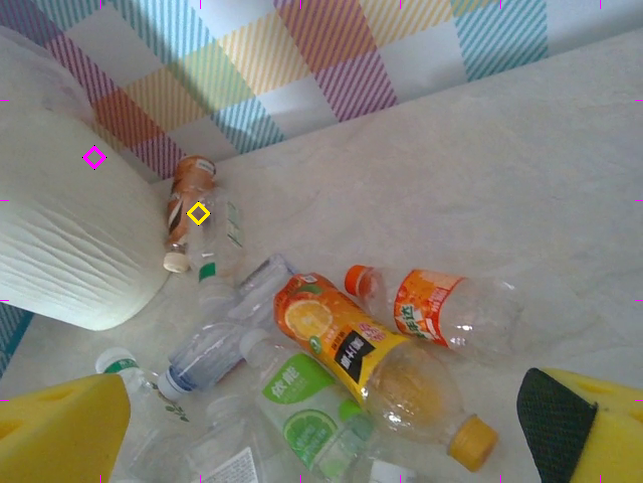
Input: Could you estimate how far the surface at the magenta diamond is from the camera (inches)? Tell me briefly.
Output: Close to 18.2 in.
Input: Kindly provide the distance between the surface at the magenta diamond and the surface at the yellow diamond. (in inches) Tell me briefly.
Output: Estimated: 5.3 in.
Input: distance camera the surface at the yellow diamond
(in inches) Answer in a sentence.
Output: Its depth is about 20.0 in.
